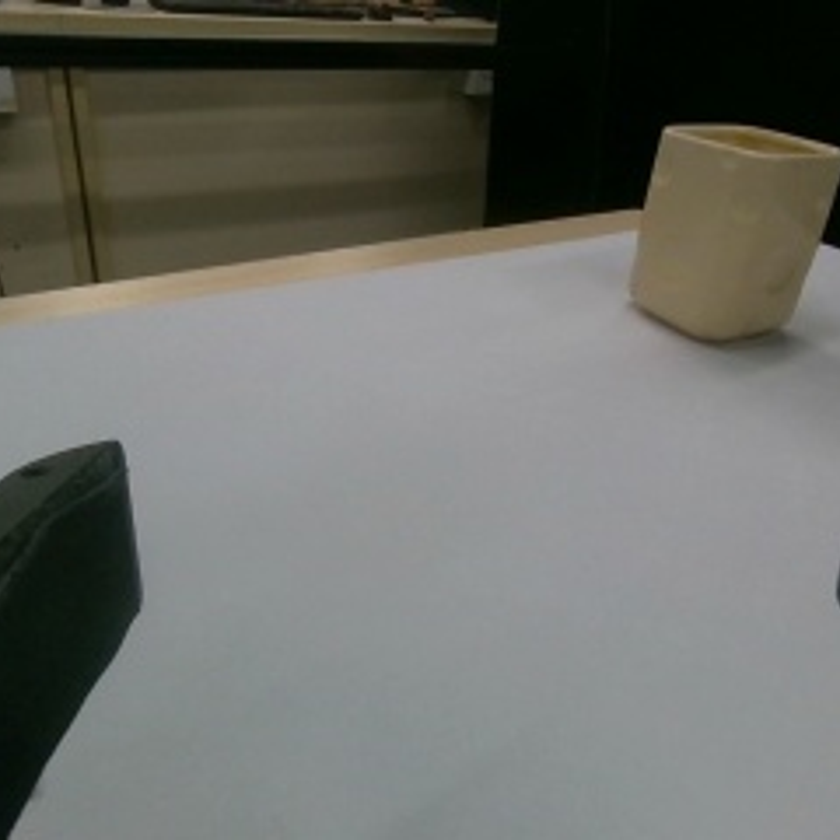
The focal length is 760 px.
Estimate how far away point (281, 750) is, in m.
0.196
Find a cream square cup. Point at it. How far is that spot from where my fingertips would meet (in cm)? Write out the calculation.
Where the fingertips would meet: pixel (478, 471), depth ≈ 11.4 cm
Cream square cup: pixel (743, 180), depth ≈ 39.4 cm
Forward = object depth − fingertip depth = 39.4 − 11.4 = 28.0 cm
Right of the fingertips ≈ 16.2 cm
Down from the fingertips ≈ -13.3 cm
Total distance = √(forward² + right² + down²) = √(28.0² + 16.2² + (-13.3)²) = 35.0 cm
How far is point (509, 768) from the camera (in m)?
0.197
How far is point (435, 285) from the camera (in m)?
0.492
